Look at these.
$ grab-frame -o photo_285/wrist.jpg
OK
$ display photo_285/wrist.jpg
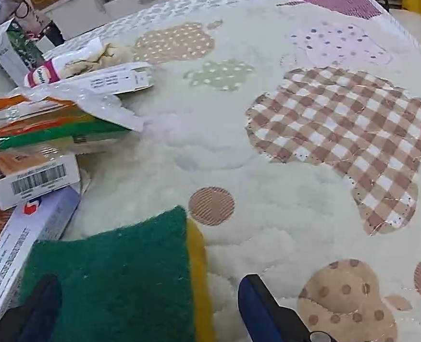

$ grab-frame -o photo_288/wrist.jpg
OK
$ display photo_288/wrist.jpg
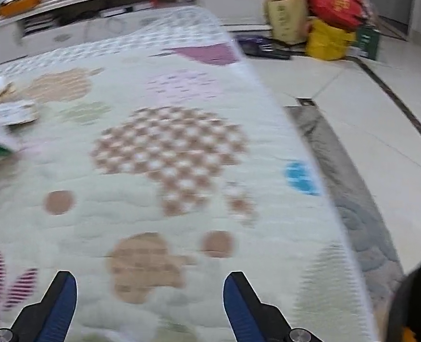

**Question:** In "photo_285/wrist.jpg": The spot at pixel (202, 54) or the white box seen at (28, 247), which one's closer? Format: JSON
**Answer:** {"value": "white box seen at (28, 247)"}

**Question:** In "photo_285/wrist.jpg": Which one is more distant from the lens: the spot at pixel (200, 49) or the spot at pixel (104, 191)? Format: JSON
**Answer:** {"value": "spot at pixel (200, 49)"}

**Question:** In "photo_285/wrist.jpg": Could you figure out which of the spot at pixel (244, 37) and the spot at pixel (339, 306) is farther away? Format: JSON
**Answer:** {"value": "spot at pixel (244, 37)"}

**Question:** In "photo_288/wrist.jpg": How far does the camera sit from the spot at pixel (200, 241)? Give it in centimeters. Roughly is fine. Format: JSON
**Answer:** {"value_cm": 19}

